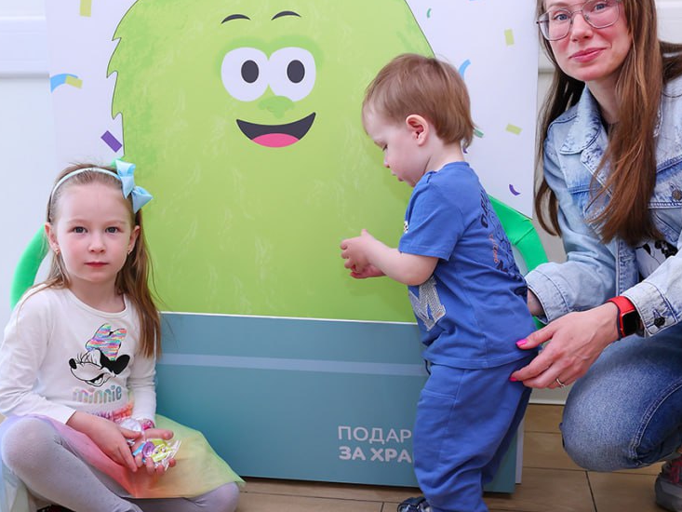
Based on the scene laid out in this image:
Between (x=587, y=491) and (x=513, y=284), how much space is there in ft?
1.49

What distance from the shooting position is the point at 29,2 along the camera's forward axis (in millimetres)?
1778

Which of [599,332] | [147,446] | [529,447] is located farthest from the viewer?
[529,447]

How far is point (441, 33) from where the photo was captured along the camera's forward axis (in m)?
1.28

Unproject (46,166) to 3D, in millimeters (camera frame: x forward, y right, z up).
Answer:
(1847, -646, 197)

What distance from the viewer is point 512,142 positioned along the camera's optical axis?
1.28 m

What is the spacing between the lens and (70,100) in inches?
55.8

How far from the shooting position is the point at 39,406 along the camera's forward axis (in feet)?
4.11

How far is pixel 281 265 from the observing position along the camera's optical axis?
4.52 feet

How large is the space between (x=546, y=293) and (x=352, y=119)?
411 millimetres

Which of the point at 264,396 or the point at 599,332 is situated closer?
the point at 599,332

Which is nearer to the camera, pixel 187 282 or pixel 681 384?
pixel 681 384

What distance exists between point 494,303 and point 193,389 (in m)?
0.58

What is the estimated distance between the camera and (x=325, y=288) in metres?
1.37

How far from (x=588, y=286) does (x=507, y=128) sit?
27 cm

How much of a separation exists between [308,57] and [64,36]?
420mm

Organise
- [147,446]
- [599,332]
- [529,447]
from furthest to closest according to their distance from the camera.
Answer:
[529,447] > [147,446] > [599,332]

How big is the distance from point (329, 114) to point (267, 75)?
0.12 metres

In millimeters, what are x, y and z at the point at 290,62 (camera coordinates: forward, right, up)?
(1332, -80, 310)

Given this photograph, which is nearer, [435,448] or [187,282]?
[435,448]

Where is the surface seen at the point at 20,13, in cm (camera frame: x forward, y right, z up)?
(179, -68, 51)

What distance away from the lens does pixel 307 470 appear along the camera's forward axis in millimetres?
1423

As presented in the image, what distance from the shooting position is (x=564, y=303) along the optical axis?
122 centimetres
